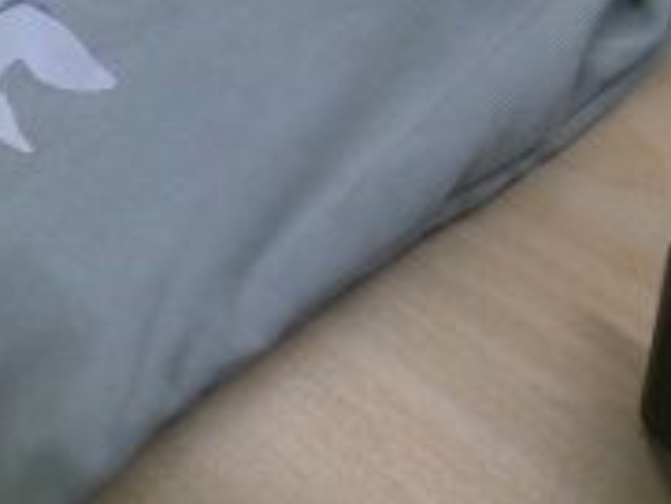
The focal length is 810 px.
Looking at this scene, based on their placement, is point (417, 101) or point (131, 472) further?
point (417, 101)

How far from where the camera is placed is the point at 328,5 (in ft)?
0.420

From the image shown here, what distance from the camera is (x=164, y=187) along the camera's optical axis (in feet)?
0.367

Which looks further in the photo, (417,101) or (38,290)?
(417,101)

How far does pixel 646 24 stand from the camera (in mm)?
126

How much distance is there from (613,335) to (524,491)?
0.025 metres

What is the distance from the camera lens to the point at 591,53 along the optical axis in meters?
0.122

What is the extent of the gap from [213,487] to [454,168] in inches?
2.00

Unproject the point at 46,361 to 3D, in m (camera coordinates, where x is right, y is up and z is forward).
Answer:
(-0.037, -0.014, 0.100)

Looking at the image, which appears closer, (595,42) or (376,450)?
(376,450)

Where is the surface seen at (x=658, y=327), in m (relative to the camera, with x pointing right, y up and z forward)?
(0.034, -0.008, 0.091)

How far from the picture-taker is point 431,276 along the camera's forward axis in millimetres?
112

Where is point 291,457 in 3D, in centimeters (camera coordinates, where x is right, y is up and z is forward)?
(-0.6, -2.5, 9.8)

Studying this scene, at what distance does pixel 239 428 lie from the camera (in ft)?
0.326

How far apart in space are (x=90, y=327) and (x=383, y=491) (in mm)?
42

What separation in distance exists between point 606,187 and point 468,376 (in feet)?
0.120

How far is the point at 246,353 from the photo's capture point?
10.1 cm

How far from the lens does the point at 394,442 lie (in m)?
0.101

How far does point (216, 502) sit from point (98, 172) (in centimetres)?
4.9

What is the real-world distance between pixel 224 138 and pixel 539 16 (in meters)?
0.050

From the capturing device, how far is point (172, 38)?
0.405 feet
